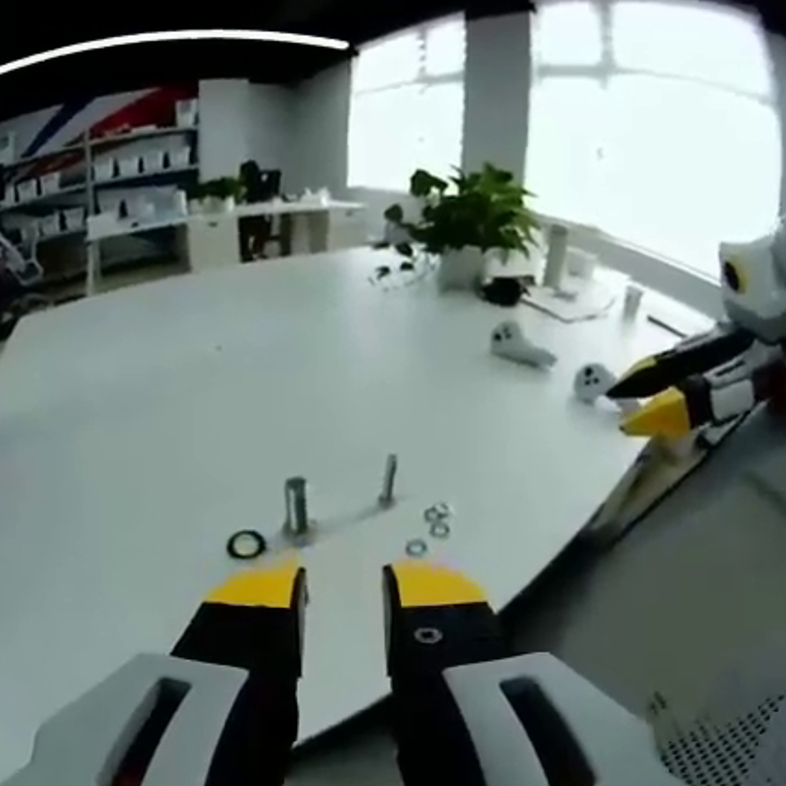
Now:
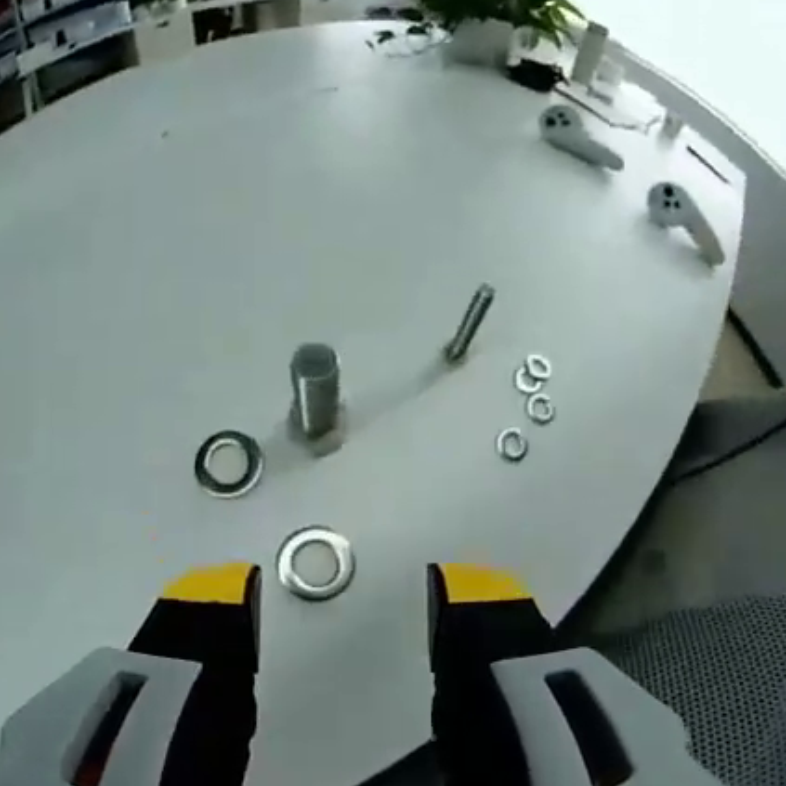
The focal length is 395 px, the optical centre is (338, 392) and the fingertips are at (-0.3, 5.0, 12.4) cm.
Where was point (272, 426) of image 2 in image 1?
[273, 530]
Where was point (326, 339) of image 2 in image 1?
[304, 474]
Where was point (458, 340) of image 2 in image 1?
[384, 490]
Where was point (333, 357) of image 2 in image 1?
[306, 481]
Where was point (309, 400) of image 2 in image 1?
[294, 507]
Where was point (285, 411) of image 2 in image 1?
[283, 524]
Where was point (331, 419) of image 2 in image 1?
[306, 520]
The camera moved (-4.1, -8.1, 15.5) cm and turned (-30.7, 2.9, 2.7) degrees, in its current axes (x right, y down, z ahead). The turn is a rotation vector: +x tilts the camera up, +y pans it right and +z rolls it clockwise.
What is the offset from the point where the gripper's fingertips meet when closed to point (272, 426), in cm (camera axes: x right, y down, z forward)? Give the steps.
Match in image 1: (273, 530)
Lens distortion: too large to triangulate
Depth by eye: about 20.8 cm
Right of the camera = (x - centre x) * depth / focal length = (272 - 338) * 20.8 / 395 = -3.5 cm
Down from the camera = (y - centre y) * depth / focal length = (426 - 392) * 20.8 / 395 = 1.8 cm
Offset = (right, down, depth) - fingertips = (-3.5, 1.8, 20.8) - (-0.3, 5.0, 12.4) = (-3.2, -3.2, 8.4) cm
Would the fingertips close on that exact spot? no
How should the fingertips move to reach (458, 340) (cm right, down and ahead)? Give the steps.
Match in image 1: (384, 490)
Lens distortion: small
Corrected for the turn = (384, 490) rotated by (30.7, -2.9, -2.7) degrees = (363, 271)
Shift in x = 363 - 458 = -95 px
Pixels from centre = 363 - 338 = 25 px
Depth = (focal length * move right - pixels from centre * move ahead) / shift = (395 * (-4.1) - 25 * 15.5) / (-95) = (-1619.5 - 387.5) / (-95) = -2007 / (-95) = 21.1 cm
Right of the camera: about 6.7 cm
Down from the camera: about -2.8 cm
Offset = (right, down, depth) - fingertips = (6.7, -2.8, 21.1) - (-0.3, 5.0, 12.4) = (7.0, -7.8, 8.7) cm
Would the fingertips close on that exact spot? no
